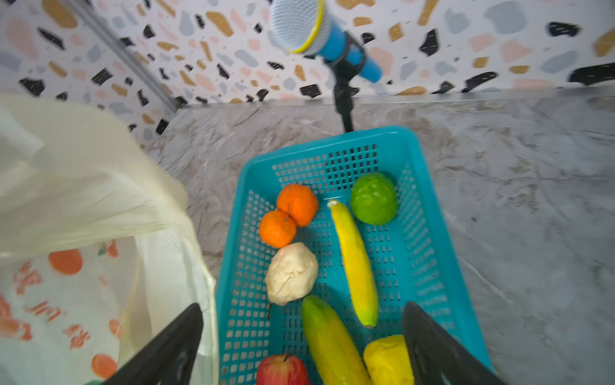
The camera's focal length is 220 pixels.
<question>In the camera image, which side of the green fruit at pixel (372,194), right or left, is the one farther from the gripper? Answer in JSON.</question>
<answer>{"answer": "right"}</answer>
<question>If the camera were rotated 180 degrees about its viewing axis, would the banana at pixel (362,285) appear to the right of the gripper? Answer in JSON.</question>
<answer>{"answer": "no"}</answer>
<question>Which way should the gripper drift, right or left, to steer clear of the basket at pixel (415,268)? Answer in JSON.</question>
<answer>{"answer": "left"}</answer>
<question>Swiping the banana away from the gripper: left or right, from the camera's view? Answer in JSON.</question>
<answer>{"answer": "right"}</answer>
